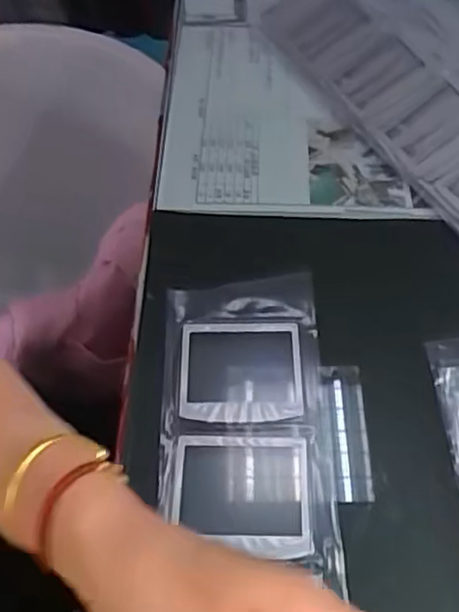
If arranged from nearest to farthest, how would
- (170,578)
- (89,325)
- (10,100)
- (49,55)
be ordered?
(170,578) → (89,325) → (49,55) → (10,100)

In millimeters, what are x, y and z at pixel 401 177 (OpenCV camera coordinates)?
(120, -90, 442)

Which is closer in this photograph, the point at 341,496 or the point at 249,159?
the point at 341,496

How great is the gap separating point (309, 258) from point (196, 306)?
8.6cm

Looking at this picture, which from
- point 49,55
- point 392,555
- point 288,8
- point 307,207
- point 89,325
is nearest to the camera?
point 392,555

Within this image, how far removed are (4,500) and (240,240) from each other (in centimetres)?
21.6

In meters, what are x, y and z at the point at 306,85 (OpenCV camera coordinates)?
(0.061, -0.174, 0.501)

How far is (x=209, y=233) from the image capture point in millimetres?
428

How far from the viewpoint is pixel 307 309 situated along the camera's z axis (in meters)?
0.382

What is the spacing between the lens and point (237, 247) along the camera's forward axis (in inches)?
16.56

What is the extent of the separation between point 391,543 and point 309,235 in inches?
7.80

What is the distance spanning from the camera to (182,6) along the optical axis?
57.2 cm

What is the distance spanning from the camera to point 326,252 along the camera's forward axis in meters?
0.418

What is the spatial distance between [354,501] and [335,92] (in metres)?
0.308

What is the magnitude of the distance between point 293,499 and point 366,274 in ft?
0.511

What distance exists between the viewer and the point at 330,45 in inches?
20.11

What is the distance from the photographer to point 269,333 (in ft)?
1.222

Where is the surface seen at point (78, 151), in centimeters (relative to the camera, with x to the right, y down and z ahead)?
(-24.5, -25.4, 105.9)

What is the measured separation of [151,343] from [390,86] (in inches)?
10.57

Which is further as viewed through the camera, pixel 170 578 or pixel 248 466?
pixel 248 466

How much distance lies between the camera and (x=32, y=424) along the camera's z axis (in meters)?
0.283

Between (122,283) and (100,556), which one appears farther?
(122,283)

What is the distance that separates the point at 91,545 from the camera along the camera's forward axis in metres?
0.235
